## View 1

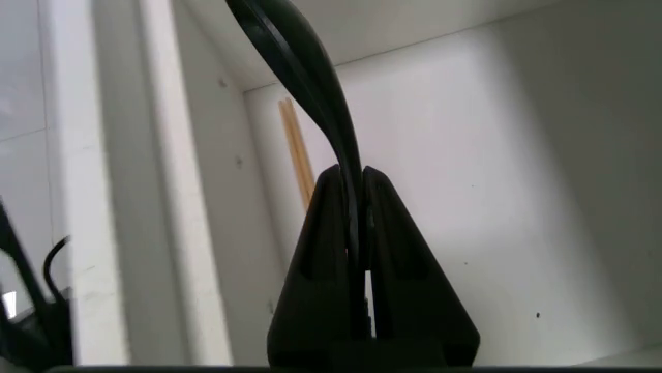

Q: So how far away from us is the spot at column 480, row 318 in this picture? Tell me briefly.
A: The spot at column 480, row 318 sits about 24.8 centimeters away.
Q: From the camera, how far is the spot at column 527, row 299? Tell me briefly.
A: The spot at column 527, row 299 sits about 24.6 centimeters away.
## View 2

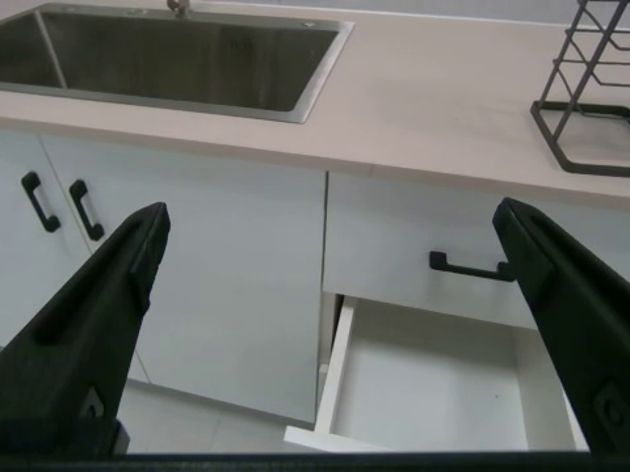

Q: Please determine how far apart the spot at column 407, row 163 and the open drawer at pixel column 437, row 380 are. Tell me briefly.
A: Estimated: 42.8 centimeters.
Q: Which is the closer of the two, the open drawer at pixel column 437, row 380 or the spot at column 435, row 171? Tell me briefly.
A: The spot at column 435, row 171 is the nearer one.
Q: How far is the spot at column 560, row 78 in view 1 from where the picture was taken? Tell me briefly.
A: Looks like 27.2 centimeters.
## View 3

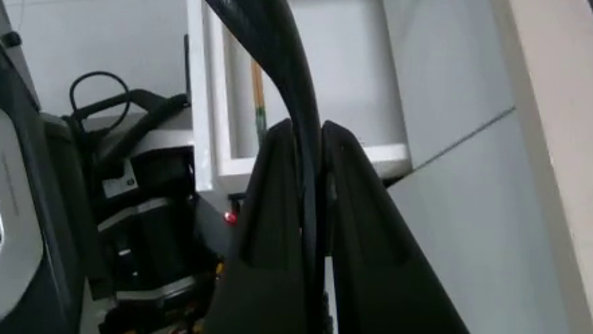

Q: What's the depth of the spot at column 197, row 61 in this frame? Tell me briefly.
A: I'd estimate 46.2 centimeters.
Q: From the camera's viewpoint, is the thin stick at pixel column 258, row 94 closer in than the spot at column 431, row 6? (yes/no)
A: no
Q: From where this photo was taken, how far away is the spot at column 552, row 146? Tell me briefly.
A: About 20.9 centimeters.
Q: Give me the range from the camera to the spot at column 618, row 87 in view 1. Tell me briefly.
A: Looks like 26.3 centimeters.
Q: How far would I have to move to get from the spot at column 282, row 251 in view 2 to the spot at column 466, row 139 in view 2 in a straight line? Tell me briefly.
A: Around 27.1 centimeters.
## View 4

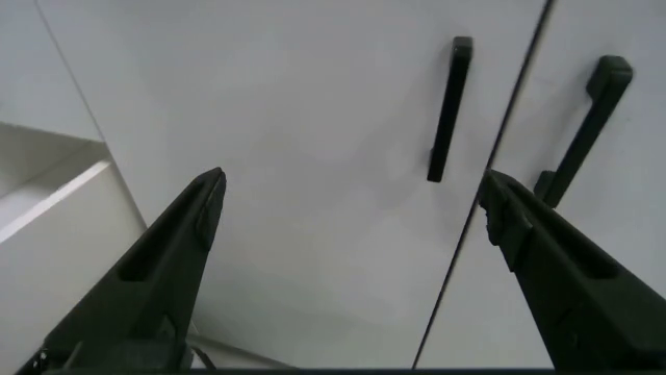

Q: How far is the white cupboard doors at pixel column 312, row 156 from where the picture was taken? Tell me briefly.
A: Approximately 29.8 centimeters.
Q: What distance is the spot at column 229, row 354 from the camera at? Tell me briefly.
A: Somewhere near 65.6 centimeters.
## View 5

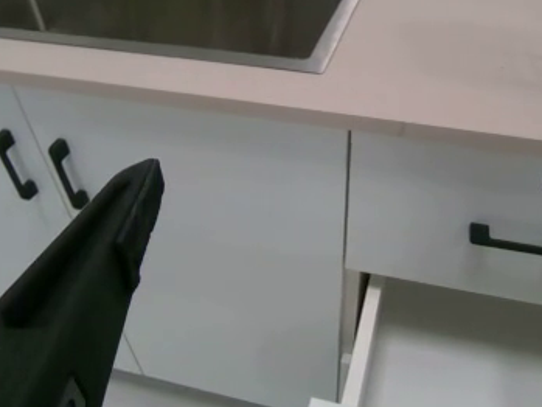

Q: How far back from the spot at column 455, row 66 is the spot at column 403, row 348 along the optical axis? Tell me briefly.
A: The spot at column 403, row 348 is farther by 20.4 centimeters.
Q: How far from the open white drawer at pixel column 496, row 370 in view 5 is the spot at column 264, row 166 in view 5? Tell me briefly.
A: It comes to 45.4 centimeters.
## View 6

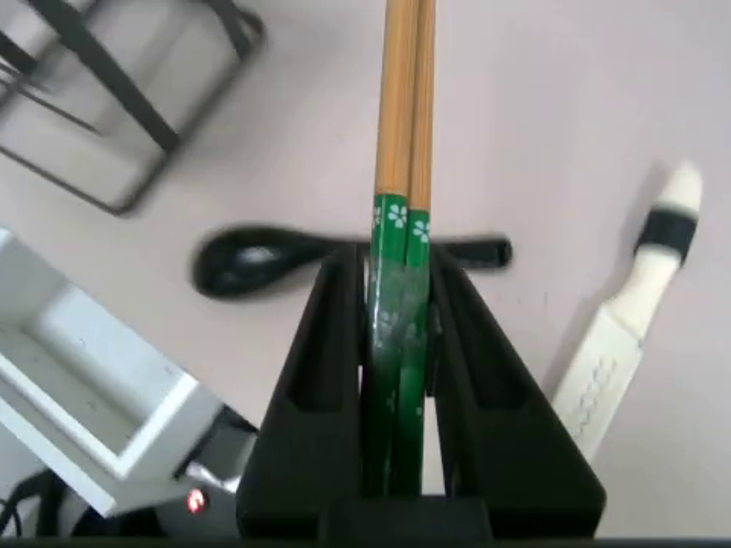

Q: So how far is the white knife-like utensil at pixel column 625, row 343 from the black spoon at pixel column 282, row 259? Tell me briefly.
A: It comes to 16.9 centimeters.
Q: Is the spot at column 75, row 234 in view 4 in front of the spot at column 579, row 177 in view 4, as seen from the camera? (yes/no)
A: no
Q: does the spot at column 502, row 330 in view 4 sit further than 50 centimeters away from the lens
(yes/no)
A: no
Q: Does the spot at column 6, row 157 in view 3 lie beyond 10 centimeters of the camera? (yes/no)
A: yes
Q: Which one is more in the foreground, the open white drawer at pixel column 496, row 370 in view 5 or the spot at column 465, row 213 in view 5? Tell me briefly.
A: That would be the spot at column 465, row 213 in view 5.
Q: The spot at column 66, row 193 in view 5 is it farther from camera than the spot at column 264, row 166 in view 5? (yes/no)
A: yes
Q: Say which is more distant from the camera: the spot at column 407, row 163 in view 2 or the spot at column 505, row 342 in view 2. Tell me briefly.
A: The more distant is the spot at column 505, row 342 in view 2.
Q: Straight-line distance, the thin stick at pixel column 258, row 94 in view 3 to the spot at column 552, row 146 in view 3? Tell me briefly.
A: It's about 47.8 centimeters.
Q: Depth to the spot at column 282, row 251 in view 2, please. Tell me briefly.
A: That's 59.1 centimeters.
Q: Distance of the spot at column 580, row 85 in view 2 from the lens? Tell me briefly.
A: Roughly 45.6 centimeters.
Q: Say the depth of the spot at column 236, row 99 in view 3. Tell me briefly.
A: Roughly 63.1 centimeters from the viewpoint.
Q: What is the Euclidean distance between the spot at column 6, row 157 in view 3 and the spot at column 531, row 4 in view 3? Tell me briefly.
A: ~30.3 centimeters
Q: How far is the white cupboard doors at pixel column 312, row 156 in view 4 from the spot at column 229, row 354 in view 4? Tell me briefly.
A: approx 52.9 centimeters
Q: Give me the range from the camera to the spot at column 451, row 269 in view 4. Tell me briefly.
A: Depth: 35.0 centimeters.
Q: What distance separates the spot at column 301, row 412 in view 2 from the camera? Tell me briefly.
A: It's 87.5 centimeters away.
